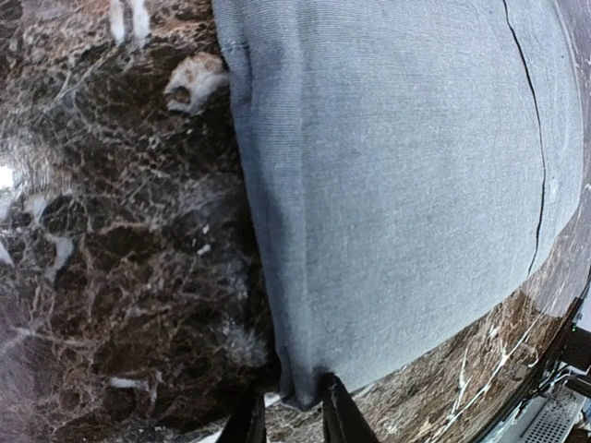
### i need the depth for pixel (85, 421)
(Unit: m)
0.069 meters

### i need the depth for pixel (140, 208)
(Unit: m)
0.068 meters

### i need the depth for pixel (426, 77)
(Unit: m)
0.092 meters

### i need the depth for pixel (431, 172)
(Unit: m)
0.100 meters

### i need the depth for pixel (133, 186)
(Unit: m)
0.066 meters

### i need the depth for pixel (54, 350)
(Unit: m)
0.062 meters

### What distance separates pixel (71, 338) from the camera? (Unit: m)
0.064 meters

